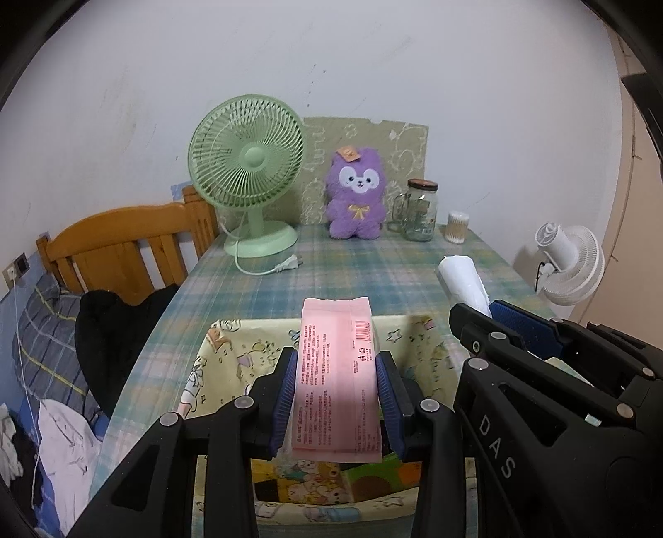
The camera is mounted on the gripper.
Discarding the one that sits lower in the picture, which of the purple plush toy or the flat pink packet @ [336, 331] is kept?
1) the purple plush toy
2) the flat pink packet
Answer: 1)
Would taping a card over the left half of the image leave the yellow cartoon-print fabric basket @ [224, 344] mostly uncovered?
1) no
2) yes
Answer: 1)
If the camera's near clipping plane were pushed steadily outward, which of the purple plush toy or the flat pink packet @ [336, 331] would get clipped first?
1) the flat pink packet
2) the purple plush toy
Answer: 1)
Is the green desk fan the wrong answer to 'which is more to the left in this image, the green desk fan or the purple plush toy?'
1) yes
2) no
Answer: 2)
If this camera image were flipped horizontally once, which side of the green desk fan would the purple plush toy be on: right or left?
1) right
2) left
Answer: 2)
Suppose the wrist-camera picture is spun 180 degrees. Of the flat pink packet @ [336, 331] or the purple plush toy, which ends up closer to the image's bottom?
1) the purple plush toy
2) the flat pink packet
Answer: 1)
